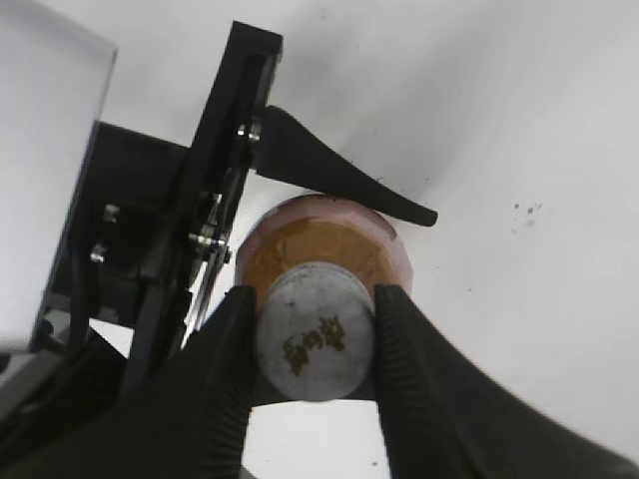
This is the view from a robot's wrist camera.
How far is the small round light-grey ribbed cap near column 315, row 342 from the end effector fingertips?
About 12 mm.
